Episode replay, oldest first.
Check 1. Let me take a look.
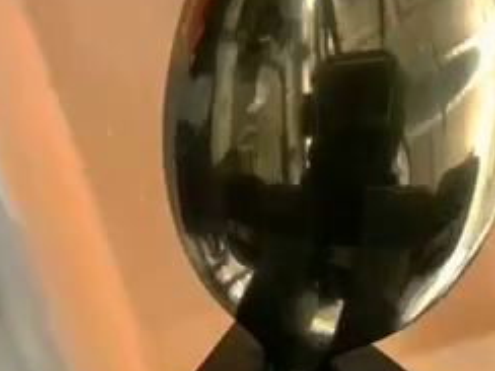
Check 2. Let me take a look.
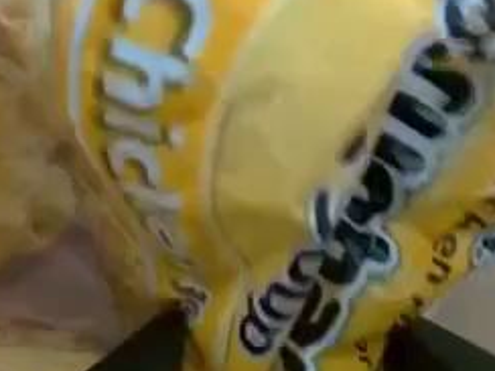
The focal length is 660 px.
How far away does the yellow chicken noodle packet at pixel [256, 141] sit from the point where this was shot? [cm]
7.0 centimeters
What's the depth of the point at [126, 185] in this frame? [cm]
7.7 centimeters
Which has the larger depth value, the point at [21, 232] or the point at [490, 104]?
The point at [21, 232]
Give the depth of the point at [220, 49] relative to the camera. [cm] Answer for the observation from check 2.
6.8 centimeters
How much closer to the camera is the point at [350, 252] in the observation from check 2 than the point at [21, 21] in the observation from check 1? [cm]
14.6 centimeters
